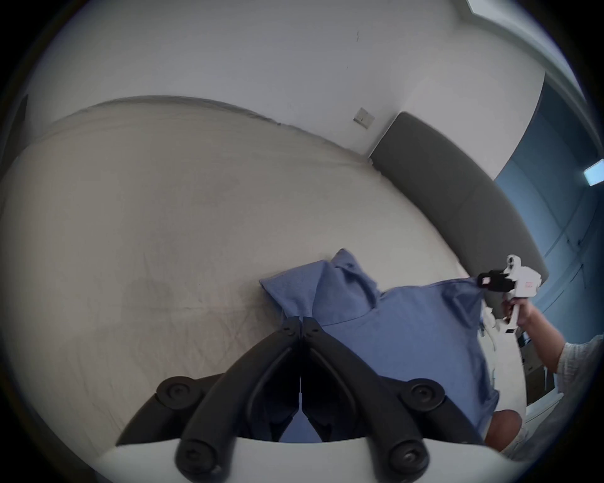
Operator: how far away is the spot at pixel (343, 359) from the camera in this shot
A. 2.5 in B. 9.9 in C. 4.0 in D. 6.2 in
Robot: A
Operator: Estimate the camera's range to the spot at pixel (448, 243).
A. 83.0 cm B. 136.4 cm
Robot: A
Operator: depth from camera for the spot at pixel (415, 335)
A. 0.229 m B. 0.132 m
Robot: A
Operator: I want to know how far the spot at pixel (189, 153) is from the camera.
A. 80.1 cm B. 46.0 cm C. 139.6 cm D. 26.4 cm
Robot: D
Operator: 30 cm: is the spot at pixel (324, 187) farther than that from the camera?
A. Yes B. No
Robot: A
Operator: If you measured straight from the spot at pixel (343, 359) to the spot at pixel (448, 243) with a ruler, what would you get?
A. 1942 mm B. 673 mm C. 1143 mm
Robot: C
